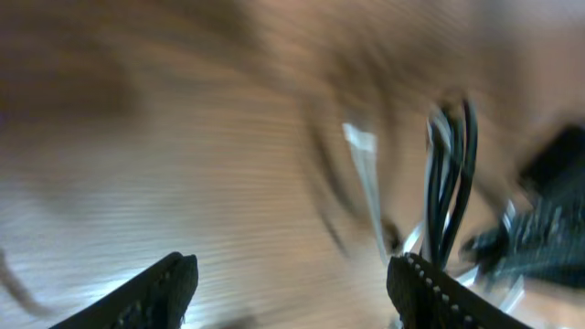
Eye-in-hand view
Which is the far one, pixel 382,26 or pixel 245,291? pixel 382,26
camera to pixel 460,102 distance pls 33.5 centimeters
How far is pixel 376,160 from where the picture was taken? 25.8 centimeters
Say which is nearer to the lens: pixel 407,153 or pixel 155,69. pixel 155,69
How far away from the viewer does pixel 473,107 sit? 35.5 centimeters
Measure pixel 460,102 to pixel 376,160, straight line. 15.5 centimeters
